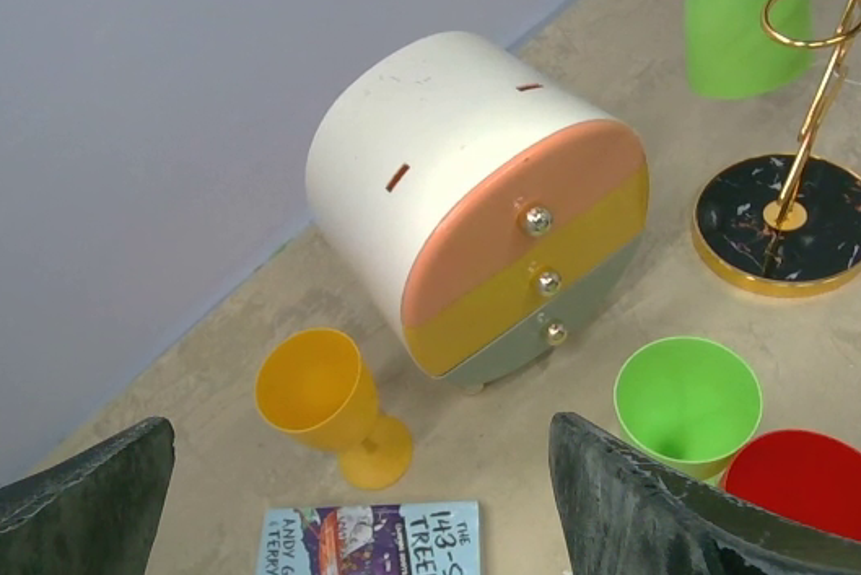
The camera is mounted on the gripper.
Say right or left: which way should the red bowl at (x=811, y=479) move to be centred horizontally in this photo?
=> Left.
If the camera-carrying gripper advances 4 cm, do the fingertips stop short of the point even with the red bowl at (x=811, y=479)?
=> Yes.
